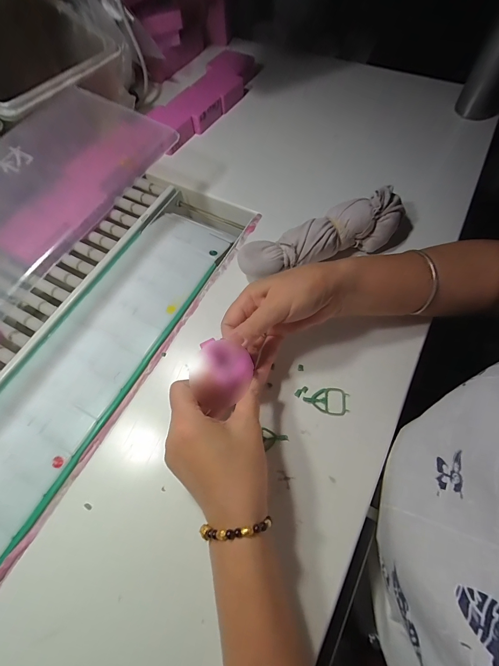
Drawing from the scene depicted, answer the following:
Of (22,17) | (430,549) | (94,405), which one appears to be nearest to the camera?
(430,549)

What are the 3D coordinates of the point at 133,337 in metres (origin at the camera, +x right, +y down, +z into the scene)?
(-0.133, 0.005, 0.354)

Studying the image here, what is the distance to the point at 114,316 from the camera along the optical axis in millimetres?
362

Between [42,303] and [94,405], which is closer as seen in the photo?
[94,405]

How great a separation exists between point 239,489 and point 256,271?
0.748 feet

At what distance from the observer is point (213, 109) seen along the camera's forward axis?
51.8 cm

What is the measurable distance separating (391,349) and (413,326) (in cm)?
4.2

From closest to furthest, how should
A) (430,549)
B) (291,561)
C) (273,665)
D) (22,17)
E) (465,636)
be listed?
(465,636) → (273,665) → (430,549) → (291,561) → (22,17)

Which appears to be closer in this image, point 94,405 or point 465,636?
point 465,636

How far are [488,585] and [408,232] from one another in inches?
14.77

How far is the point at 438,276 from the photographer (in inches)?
12.06

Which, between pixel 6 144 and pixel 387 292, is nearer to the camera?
pixel 387 292

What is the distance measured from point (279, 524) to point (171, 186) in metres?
0.45

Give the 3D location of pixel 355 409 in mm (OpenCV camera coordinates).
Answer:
(109, 79, 318)

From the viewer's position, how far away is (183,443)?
0.23 meters

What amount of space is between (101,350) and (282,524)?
10.10 inches

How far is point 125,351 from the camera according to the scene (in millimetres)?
346

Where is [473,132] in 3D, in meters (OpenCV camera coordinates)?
(0.389, -0.347, 0.536)

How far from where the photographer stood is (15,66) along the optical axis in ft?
1.54

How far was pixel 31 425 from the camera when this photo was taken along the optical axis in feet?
1.03

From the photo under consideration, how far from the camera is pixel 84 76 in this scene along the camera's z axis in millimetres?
393

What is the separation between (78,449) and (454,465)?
33.2 cm

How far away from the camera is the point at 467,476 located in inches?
8.54
